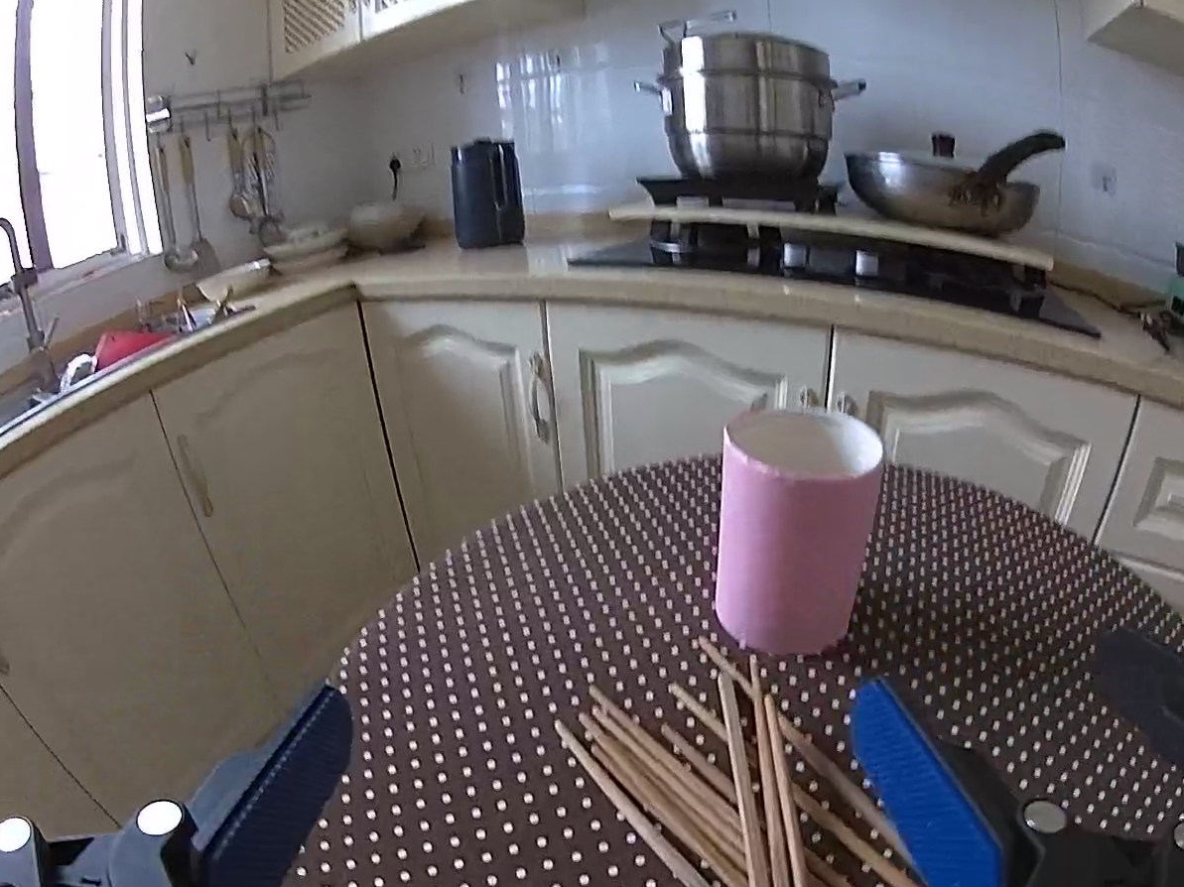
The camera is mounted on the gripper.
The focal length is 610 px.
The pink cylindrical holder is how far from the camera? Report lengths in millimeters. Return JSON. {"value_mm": 265}
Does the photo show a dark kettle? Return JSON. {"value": true}
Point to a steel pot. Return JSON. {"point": [749, 105]}
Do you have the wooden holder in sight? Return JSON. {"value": false}
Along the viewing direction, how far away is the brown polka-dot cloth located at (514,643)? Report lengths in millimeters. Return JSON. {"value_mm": 326}
